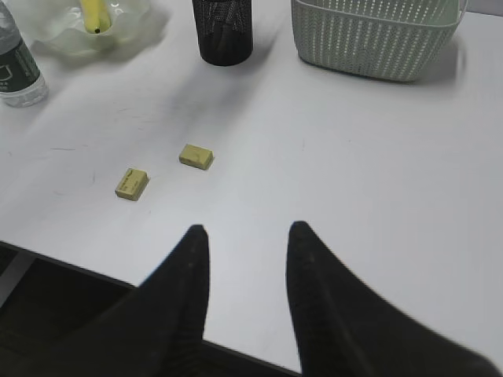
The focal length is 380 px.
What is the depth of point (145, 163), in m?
0.429
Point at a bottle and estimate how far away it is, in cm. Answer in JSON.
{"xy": [23, 88], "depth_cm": 46.7}
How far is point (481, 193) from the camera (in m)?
0.393
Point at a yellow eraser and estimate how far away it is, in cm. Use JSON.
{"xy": [130, 188], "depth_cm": 39.3}
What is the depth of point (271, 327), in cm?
31.8
